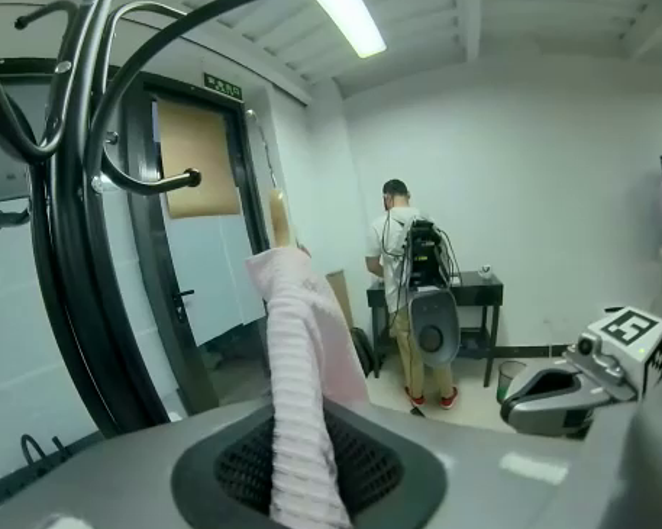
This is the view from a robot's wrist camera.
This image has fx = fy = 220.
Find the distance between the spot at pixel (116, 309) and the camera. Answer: I'd estimate 0.3ft.
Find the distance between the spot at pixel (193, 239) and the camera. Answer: I'd estimate 4.0ft.
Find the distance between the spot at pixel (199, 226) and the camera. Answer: I'd estimate 4.1ft.
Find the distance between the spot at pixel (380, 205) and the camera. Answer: I'd estimate 6.8ft.
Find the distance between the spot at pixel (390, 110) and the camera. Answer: I'd estimate 6.2ft.
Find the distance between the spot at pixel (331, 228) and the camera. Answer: I'd estimate 6.9ft.
